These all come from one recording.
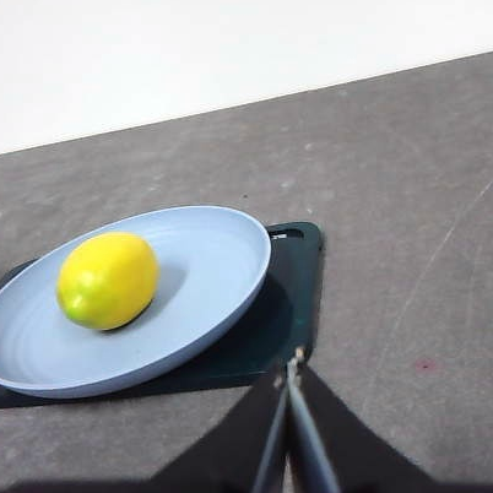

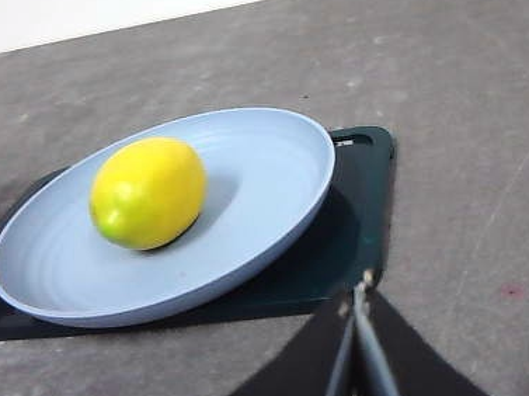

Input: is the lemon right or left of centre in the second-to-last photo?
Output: left
